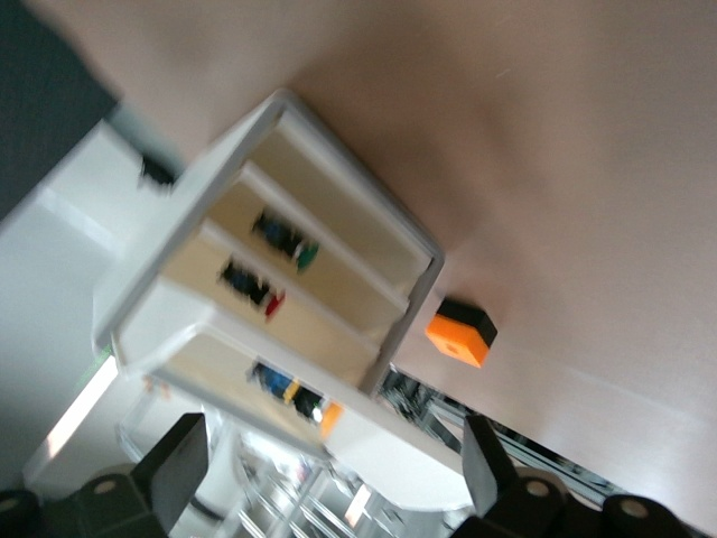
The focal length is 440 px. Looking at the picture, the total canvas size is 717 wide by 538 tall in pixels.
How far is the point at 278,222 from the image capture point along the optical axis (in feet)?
1.645

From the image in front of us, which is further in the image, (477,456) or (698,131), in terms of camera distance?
(698,131)

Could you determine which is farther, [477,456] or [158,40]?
[158,40]

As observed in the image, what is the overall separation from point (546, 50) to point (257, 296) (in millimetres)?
380

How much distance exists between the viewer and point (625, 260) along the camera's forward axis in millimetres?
367

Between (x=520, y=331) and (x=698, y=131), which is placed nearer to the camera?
(x=698, y=131)

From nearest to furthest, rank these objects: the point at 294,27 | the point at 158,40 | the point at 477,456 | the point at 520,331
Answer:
the point at 477,456 < the point at 294,27 < the point at 158,40 < the point at 520,331

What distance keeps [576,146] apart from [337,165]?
0.245 meters

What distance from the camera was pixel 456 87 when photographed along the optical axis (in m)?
0.308

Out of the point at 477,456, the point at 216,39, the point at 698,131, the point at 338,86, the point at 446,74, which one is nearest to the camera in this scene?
the point at 477,456

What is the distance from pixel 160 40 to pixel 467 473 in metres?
0.542

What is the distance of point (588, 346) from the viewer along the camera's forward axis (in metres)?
0.550

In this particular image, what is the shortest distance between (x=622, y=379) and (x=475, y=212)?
0.344 metres

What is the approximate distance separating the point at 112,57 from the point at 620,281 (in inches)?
27.19

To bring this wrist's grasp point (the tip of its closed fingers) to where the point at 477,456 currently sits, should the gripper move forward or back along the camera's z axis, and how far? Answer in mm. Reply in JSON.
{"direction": "back", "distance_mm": 34}

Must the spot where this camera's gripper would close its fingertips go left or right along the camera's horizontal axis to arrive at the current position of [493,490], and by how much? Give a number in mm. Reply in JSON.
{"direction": "right", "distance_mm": 46}

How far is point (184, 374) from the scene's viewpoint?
40.4cm

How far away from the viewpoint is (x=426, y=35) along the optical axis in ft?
0.930

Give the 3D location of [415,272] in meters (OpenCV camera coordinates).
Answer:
(0.068, -0.001, 0.557)

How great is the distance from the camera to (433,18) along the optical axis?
0.887 feet

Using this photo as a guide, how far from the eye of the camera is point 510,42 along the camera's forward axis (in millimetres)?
255

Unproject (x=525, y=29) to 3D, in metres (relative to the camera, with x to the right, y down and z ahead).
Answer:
(0.093, -0.138, 0.243)

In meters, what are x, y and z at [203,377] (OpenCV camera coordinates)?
(-0.152, 0.099, 0.415)

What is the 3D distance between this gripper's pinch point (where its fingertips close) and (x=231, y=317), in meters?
0.144

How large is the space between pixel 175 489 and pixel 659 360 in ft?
1.724

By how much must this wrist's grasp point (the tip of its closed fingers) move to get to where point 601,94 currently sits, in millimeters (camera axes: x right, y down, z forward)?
(150, -167, 87)

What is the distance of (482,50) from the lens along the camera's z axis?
0.888ft
